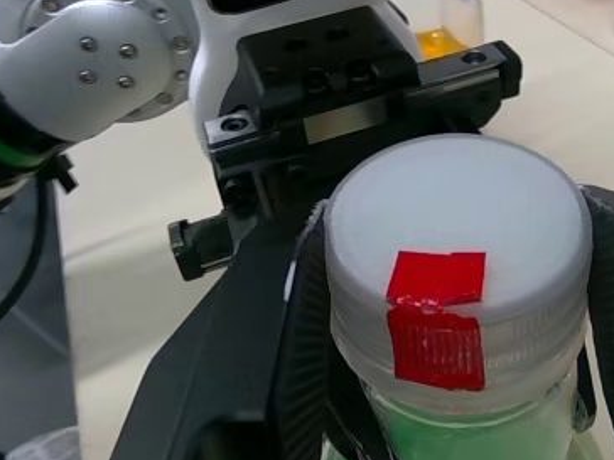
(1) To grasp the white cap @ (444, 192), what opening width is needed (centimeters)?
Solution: Looks like 3.3 centimetres.
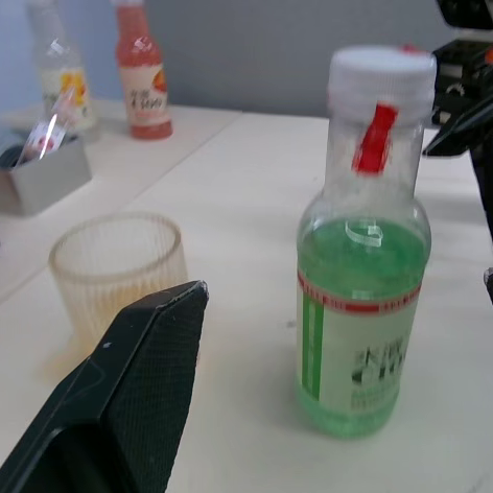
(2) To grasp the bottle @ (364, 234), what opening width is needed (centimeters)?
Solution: Looks like 6.1 centimetres.
